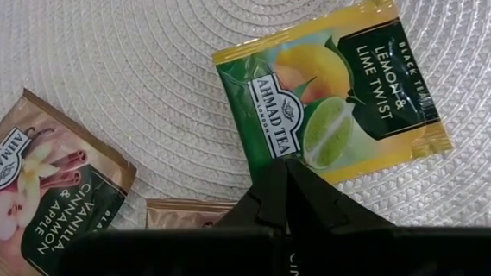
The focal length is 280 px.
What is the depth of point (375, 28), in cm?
10.8
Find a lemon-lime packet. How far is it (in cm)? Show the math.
Pixel: (335, 95)
Endpoints: (240, 133), (419, 70)
Apparent size = sqrt((419 - 240)^2 + (133 - 70)^2) = 190 px
Physical size: about 7.1 cm
Distance from the camera = focal length * physical size / apparent size = 280 * 7.1 / 190 = 10.5 cm
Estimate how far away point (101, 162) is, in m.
0.117
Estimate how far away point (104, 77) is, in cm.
13.0
